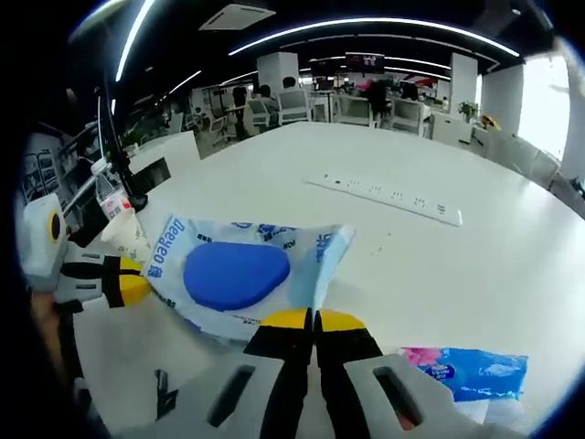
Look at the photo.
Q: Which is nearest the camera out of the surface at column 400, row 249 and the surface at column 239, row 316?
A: the surface at column 239, row 316
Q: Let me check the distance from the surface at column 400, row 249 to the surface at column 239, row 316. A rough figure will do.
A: 20 centimetres
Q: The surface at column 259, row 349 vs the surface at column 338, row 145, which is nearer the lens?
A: the surface at column 259, row 349
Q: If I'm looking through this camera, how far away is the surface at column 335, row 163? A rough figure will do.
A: 45 centimetres
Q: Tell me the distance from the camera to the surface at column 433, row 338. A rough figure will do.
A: 13 centimetres
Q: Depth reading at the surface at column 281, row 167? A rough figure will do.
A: 44 centimetres
